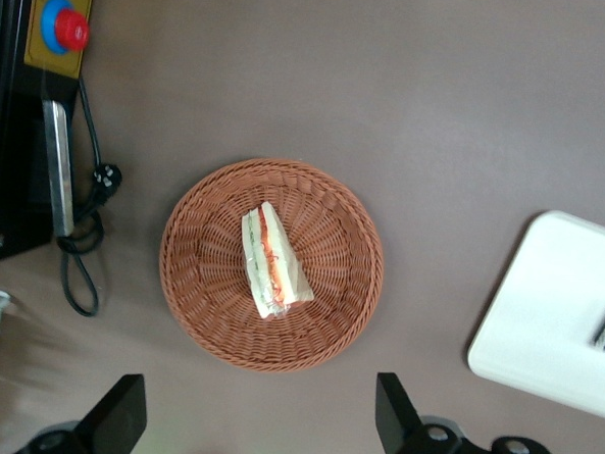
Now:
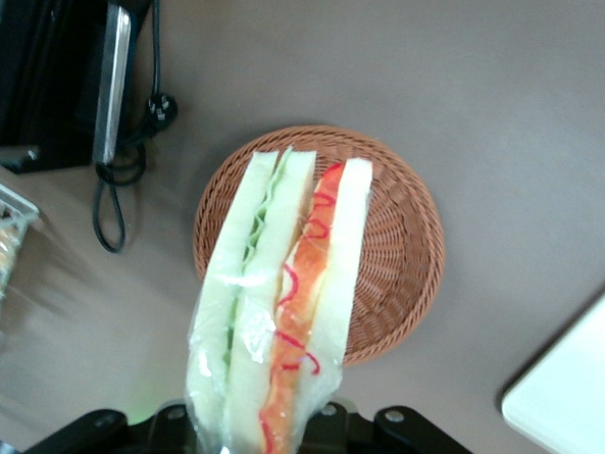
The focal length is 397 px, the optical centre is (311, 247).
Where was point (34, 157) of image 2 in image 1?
out of view
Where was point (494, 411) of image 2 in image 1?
[463, 368]
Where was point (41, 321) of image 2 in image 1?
[32, 402]
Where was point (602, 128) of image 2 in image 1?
[476, 110]
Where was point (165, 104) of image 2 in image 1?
[110, 172]
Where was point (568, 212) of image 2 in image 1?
[472, 183]
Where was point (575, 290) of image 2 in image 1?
[498, 245]
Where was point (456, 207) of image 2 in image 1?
[382, 201]
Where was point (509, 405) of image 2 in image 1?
[475, 359]
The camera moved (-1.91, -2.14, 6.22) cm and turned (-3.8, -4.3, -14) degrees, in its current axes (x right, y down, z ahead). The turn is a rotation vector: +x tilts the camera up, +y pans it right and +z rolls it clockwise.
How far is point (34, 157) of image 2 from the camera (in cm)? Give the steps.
Match in image 1: out of view, so can't triangulate
Depth ≈ 41.5 cm
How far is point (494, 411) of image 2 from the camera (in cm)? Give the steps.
Match in image 1: (463, 368)
Lens distortion: small
Corrected for the turn = (463, 368) rotated by (3.8, 4.3, 14) degrees = (463, 380)
Disparity in x = 463 - 494 = -31 px
Pixels from centre = 463 - 311 = 152 px
Depth = (focal length × move right - pixels from centre × move ahead) / disparity = (397 × (-1.91) - 152 × 6.22) / (-31) = (-758.27 - 945.44) / (-31) = -1703.71 / (-31) = 55.0 cm
